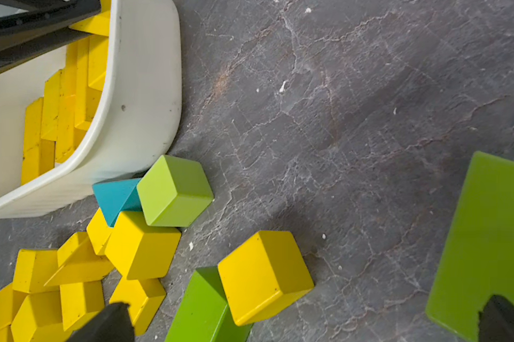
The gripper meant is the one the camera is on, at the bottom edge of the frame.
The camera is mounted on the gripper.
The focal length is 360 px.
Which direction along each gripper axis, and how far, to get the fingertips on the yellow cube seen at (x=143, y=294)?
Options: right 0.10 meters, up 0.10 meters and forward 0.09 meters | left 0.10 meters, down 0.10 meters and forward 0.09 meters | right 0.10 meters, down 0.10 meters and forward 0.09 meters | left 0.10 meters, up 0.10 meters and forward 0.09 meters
left 0.10 meters, down 0.10 meters and forward 0.09 meters
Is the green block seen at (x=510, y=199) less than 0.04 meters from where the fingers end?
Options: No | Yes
No
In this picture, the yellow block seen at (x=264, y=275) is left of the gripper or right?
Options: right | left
left
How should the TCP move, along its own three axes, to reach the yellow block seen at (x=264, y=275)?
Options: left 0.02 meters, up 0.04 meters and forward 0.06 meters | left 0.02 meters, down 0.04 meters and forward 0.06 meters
left 0.02 meters, down 0.04 meters and forward 0.06 meters
